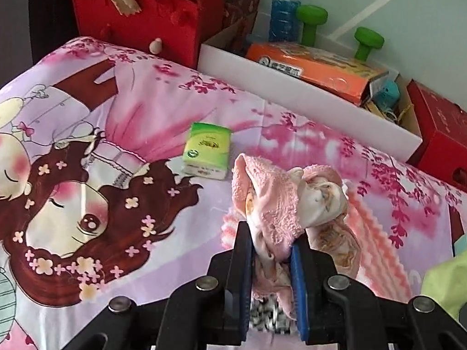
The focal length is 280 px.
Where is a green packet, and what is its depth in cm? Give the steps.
Pixel: (209, 141)
Opposite edges: (185, 146), (228, 154)
Span in pixels = √((228 - 185)² + (154 - 146)²) = 44 px
Physical span ≈ 4.7 cm
Depth = focal length × physical span / span in pixels = 280 × 4.7 / 44 = 29.9 cm
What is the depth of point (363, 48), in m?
0.61
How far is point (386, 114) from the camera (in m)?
0.57
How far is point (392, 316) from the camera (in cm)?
6.8
